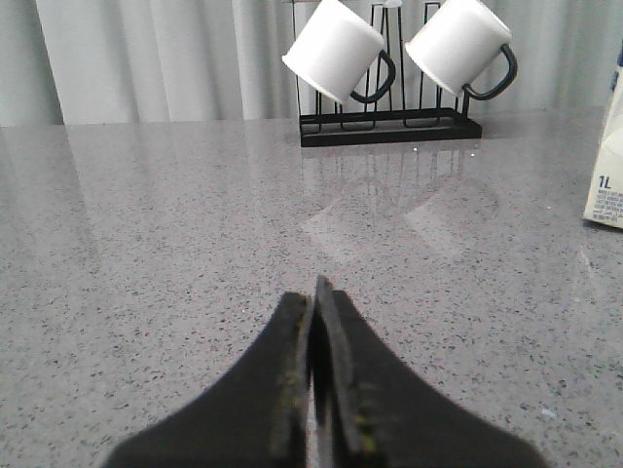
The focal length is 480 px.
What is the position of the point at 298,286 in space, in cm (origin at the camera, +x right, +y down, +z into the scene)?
(-0.9, 4.6, 29.5)

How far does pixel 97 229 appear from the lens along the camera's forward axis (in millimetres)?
390

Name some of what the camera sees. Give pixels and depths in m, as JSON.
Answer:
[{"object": "black rack", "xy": [389, 127], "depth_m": 0.654}]

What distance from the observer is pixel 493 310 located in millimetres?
262

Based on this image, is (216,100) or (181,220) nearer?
(181,220)

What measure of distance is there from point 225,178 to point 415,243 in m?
0.233

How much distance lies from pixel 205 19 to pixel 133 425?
64.6cm

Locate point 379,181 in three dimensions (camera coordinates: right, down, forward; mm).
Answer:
(65, -30, 465)

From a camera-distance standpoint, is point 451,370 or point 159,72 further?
point 159,72

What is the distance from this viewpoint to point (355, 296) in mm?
281

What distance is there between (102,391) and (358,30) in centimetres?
42.6

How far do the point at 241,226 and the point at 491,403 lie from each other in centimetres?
23.4

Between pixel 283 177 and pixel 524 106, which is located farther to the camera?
pixel 524 106

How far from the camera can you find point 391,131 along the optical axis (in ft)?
1.949

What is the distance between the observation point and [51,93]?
78.0cm

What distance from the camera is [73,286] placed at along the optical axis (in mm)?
307

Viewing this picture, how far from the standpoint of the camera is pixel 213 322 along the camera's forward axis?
26.4 cm

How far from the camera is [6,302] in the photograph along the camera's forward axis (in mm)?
292
